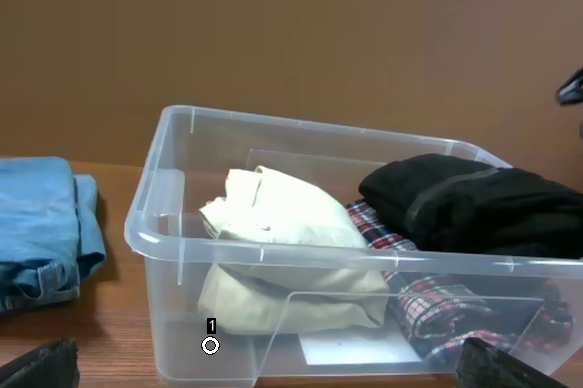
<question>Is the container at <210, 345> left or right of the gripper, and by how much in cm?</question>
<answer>4.0 to the left</answer>
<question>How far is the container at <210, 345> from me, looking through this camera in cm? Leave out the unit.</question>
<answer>25.6</answer>
